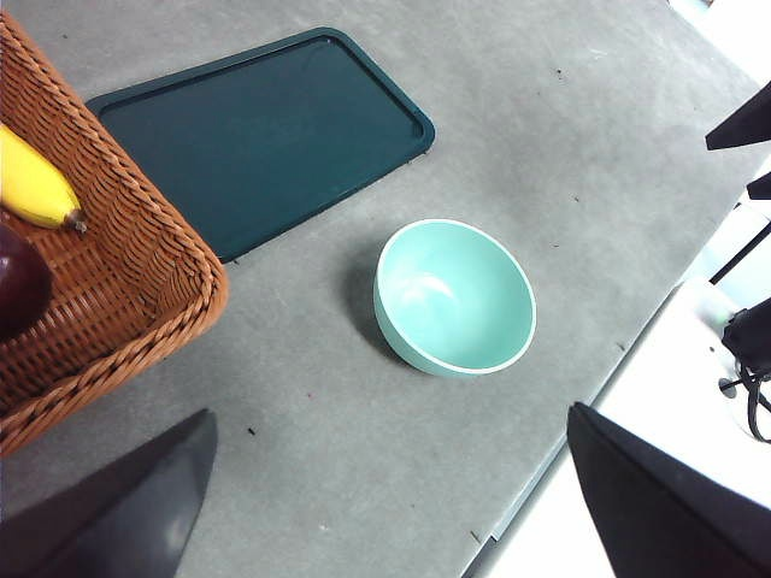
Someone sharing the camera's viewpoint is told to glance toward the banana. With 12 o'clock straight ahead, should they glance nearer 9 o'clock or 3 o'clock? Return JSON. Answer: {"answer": "9 o'clock"}
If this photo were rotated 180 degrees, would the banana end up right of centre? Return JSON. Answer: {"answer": "yes"}
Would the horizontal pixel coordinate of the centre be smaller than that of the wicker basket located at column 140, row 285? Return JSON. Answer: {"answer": "no"}
